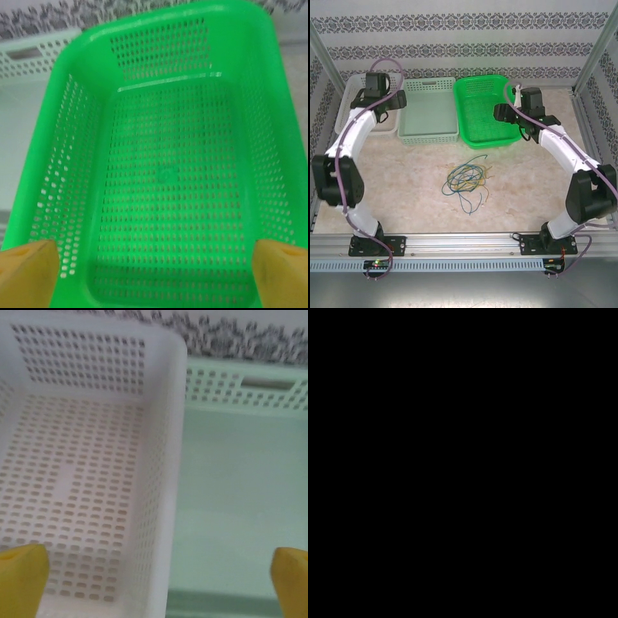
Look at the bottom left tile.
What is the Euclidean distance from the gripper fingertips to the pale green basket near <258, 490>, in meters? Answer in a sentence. The pale green basket near <258, 490> is located 0.27m from the end effector's fingertips.
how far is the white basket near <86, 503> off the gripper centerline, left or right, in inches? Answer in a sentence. The left/right gap between the gripper fingers and the white basket near <86, 503> measures 4in left.
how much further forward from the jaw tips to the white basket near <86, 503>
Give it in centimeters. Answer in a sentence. The white basket near <86, 503> lies ahead of the gripper tips, along the gripper axis, by 19cm.
